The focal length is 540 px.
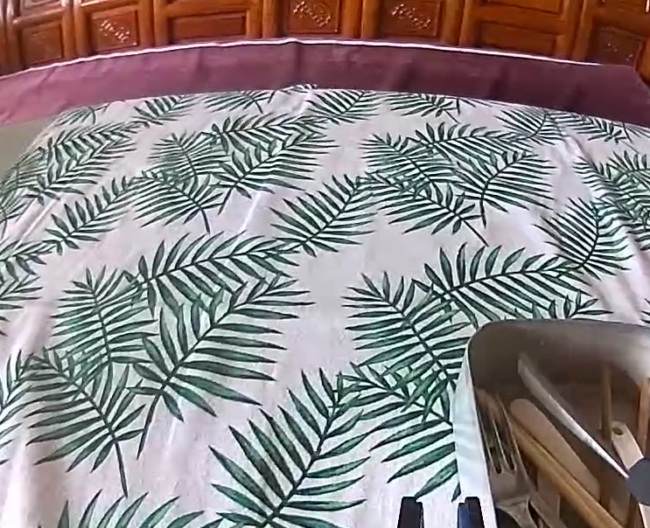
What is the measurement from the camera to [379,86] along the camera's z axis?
90.0cm

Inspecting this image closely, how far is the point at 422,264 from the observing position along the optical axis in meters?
0.36

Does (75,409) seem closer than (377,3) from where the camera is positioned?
Yes

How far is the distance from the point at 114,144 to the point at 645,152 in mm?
571

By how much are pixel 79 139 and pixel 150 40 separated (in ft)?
2.52

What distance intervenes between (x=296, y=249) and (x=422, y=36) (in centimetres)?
93.7

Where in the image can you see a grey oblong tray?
(478,364)

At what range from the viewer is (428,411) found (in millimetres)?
275

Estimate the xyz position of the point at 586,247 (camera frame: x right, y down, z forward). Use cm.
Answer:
(20.0, -1.9, 38.4)

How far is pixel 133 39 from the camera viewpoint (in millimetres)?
1180

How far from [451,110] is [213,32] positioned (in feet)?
2.69

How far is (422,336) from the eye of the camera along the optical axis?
1.032 feet

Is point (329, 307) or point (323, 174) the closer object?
point (329, 307)

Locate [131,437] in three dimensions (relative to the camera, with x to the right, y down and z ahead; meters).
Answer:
(-0.108, 0.087, 0.268)

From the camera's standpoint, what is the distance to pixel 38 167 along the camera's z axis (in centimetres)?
51.2

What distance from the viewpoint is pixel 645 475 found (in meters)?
0.16

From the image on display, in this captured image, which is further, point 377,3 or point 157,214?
point 377,3

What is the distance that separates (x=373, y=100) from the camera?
57.7cm

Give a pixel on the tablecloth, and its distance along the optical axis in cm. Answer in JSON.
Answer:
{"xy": [181, 311], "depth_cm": 33.5}
